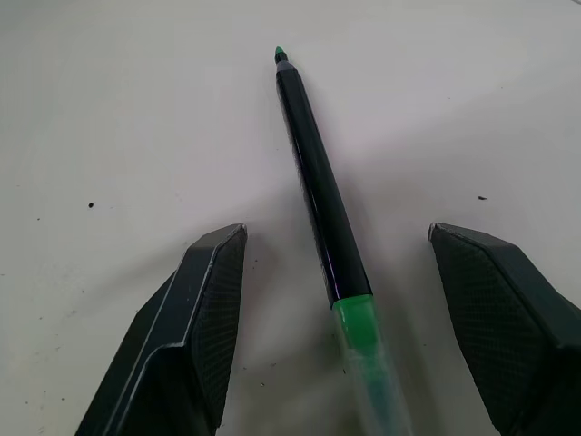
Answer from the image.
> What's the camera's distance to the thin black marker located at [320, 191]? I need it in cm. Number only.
9.6
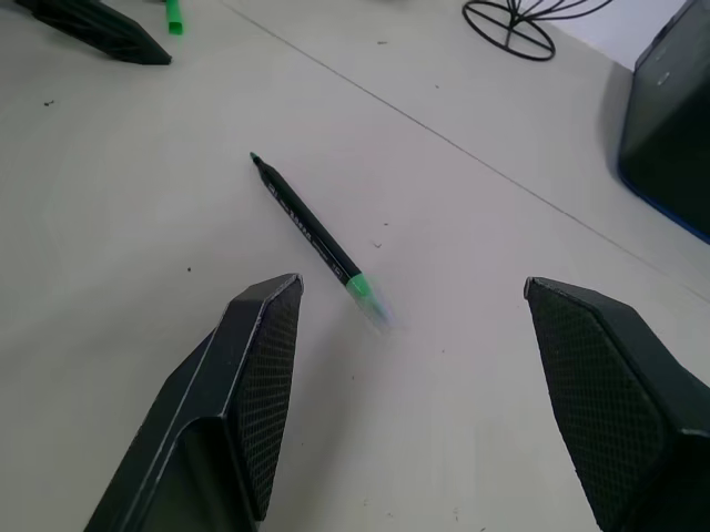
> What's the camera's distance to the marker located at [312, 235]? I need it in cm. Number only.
23.1
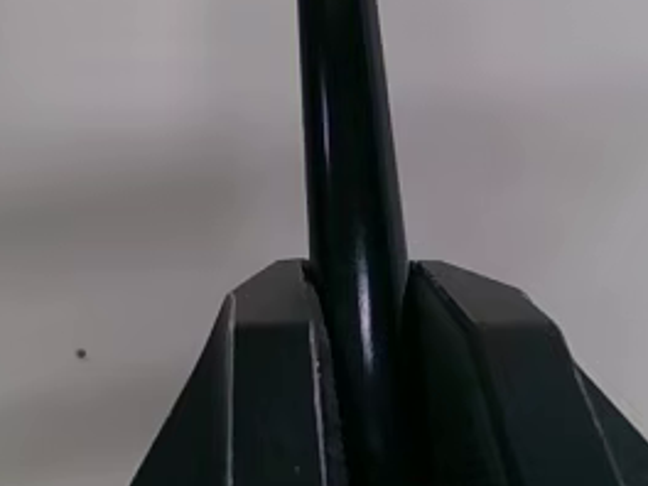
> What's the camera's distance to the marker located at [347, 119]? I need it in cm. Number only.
10.1
